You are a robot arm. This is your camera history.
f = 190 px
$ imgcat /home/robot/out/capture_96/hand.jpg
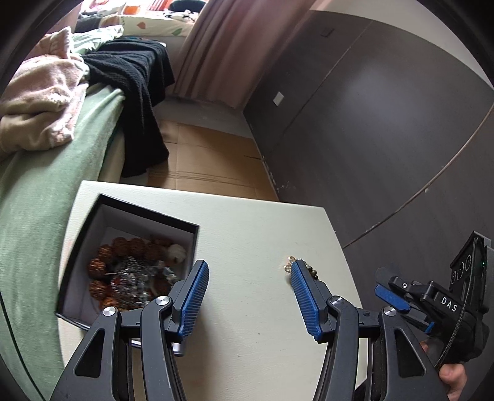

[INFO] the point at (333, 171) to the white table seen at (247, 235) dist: 64.7 cm
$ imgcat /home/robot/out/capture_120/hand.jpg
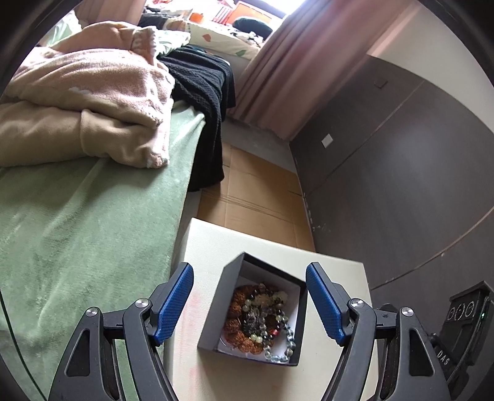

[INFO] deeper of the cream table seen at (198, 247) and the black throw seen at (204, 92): the black throw
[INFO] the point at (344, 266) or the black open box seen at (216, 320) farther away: the point at (344, 266)
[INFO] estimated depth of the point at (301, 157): 145.2 cm
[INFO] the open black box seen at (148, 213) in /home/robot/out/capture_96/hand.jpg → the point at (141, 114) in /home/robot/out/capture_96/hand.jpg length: 51.0 cm
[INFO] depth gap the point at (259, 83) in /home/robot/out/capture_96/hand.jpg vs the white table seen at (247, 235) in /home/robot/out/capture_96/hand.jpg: 103.2 cm
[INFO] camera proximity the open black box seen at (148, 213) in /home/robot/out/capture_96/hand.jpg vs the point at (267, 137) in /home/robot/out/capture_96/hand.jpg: the open black box seen at (148, 213) in /home/robot/out/capture_96/hand.jpg
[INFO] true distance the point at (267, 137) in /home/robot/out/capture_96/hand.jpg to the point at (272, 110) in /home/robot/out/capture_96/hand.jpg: 20.6 cm
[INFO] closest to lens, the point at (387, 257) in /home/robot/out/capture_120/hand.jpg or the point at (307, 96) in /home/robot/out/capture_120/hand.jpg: the point at (387, 257) in /home/robot/out/capture_120/hand.jpg
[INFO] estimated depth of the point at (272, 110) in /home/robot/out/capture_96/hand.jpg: 115.8 cm
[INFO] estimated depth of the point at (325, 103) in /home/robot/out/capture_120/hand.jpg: 126.5 cm
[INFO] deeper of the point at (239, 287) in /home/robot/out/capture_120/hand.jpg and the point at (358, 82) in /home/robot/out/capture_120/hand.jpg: the point at (358, 82) in /home/robot/out/capture_120/hand.jpg
